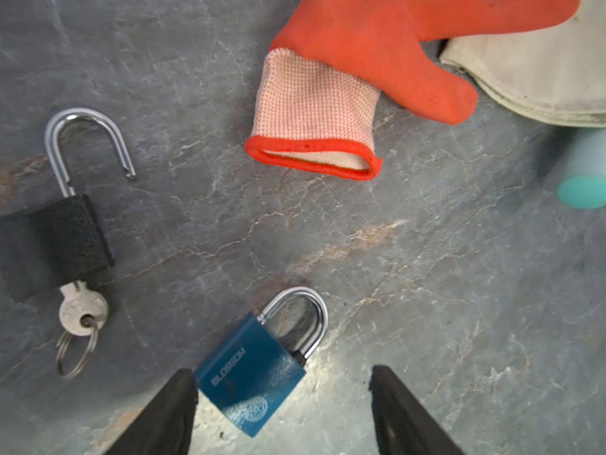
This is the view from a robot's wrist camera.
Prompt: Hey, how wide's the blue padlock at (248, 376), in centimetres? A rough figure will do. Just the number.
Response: 4

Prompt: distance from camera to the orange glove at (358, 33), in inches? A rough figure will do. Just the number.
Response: 4

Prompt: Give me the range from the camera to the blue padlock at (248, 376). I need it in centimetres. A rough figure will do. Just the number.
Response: 11

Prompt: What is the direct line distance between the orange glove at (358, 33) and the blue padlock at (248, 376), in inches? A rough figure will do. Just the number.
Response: 6

